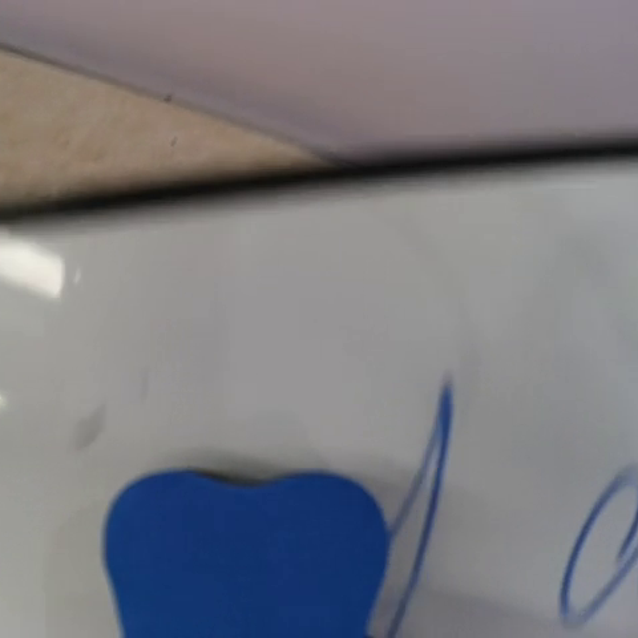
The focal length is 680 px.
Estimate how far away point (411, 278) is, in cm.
11.1
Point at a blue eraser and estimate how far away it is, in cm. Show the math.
Pixel: (213, 558)
Edge pixels: (105, 554), (387, 554)
Size in the image = 387 - 105 = 282 px
Physical size ≈ 3.8 cm
Distance from the camera = focal length · physical size / size in the image = 680 · 3.8 / 282 = 9.2 cm
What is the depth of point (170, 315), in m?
0.107
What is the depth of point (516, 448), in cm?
11.8
